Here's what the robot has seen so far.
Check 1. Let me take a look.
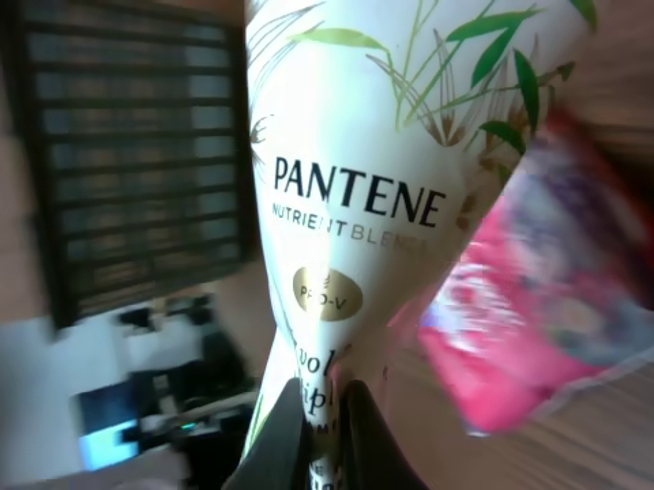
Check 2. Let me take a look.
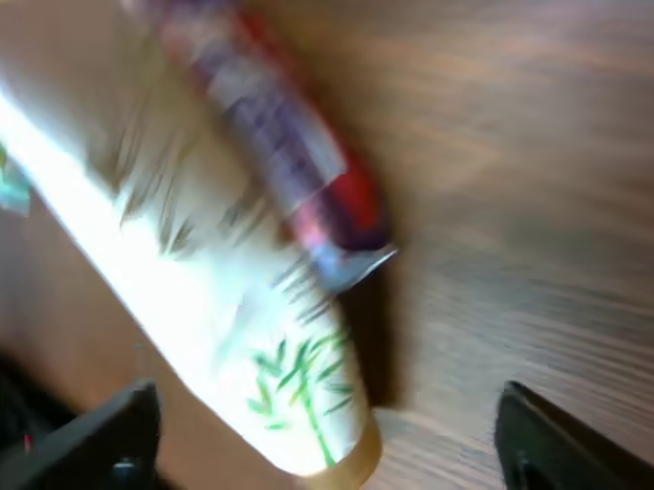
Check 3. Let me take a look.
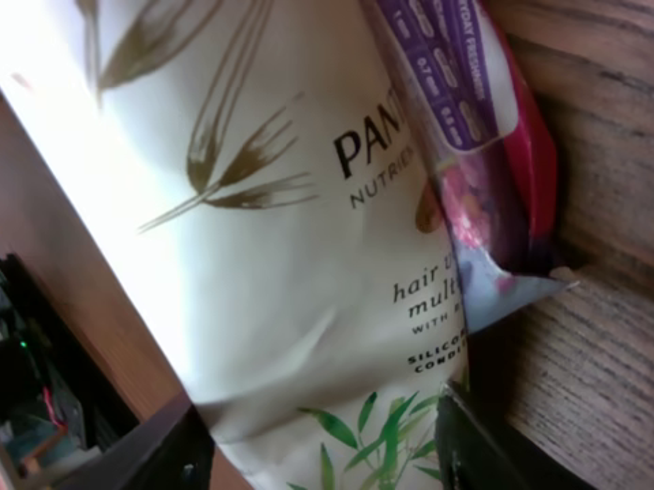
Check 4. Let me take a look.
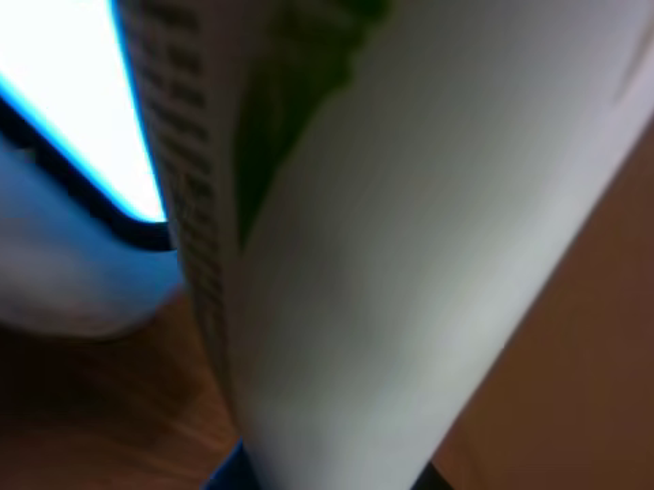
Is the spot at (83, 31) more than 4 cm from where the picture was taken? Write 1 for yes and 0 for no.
1
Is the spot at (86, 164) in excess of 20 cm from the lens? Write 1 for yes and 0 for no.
0
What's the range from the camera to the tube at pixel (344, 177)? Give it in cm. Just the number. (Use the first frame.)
8
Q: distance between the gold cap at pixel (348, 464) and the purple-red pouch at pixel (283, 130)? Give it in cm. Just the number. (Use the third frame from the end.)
13
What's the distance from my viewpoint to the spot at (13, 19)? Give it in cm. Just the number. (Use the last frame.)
7
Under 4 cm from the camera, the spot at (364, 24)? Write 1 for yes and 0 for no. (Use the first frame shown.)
0
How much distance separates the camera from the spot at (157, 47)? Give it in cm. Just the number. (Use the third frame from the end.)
13
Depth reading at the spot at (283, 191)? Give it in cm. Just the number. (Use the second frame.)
14
